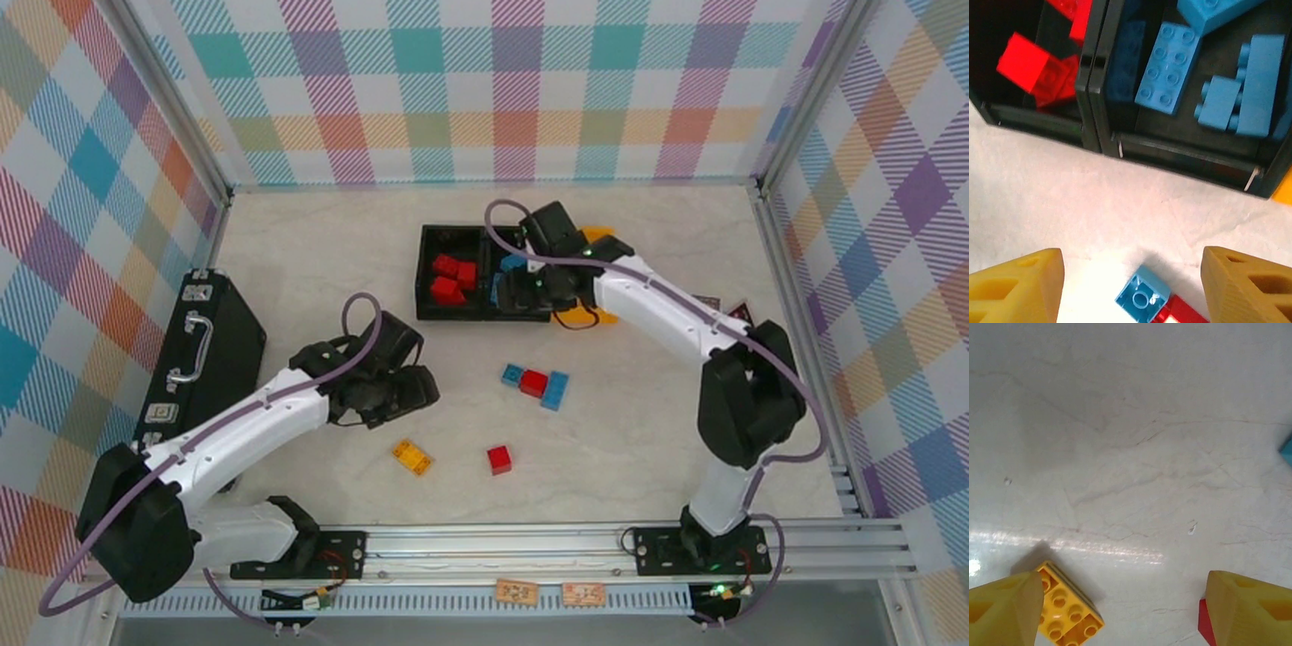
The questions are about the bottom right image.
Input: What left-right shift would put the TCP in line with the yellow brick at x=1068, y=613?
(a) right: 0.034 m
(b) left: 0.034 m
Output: b
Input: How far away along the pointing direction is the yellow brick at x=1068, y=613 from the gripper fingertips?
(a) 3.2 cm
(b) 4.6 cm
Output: b
